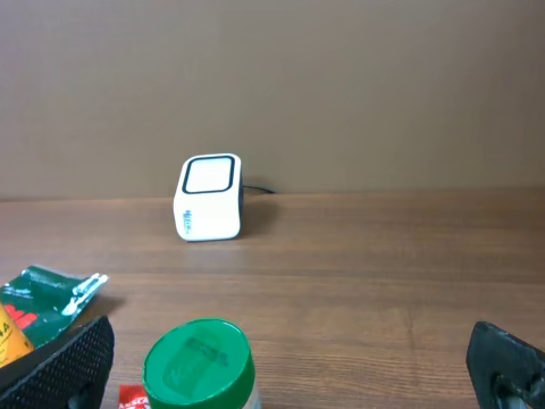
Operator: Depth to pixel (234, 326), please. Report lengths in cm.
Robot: 24.5cm from the camera.
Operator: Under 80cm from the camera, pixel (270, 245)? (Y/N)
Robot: Y
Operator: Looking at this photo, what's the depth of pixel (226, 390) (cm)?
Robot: Around 20.4cm.
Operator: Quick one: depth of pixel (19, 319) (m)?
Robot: Roughly 0.386m.
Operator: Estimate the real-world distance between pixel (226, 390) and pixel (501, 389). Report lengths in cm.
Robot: They're about 15.8cm apart.
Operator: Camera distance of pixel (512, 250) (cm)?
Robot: The depth is 42.8cm.
